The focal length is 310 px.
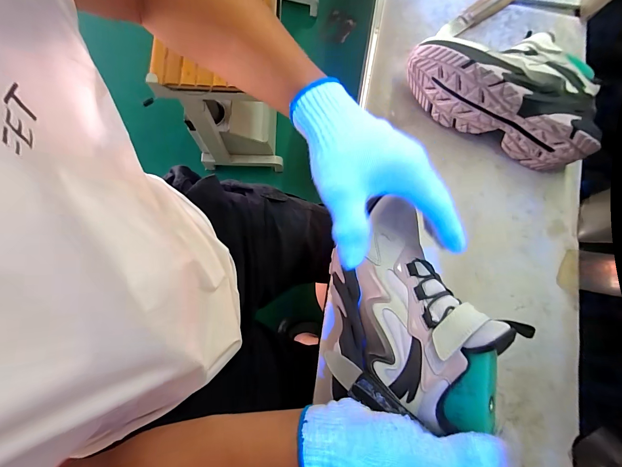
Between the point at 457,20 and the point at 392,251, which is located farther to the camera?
the point at 457,20

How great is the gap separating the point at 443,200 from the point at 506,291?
198mm

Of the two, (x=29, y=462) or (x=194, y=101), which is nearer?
(x=29, y=462)

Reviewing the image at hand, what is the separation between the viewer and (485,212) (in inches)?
15.53

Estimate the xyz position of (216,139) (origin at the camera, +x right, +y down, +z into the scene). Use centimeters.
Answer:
(-27.8, -27.7, 91.3)

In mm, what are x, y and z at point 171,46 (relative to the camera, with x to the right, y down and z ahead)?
(-143, -191, 319)

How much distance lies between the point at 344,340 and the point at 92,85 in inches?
13.17

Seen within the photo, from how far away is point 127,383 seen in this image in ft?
0.77

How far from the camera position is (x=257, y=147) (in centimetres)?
106.2

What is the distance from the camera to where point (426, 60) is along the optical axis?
1.210 ft

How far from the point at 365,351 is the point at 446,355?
0.230 ft

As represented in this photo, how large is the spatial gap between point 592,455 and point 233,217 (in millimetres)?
535

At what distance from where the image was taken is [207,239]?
434mm

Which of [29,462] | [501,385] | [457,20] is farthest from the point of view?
[457,20]

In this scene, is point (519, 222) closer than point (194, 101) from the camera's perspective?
Yes

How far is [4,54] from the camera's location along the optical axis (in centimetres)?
21.2

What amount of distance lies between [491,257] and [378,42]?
33.9cm

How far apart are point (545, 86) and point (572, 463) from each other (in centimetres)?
41.7

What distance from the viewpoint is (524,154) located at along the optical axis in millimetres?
394

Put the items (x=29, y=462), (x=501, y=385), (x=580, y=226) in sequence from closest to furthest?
(x=29, y=462) < (x=501, y=385) < (x=580, y=226)

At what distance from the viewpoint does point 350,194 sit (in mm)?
245

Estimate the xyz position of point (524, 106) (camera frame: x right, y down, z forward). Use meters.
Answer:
(0.237, -0.142, 0.345)

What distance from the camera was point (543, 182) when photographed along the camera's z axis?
41.0 cm
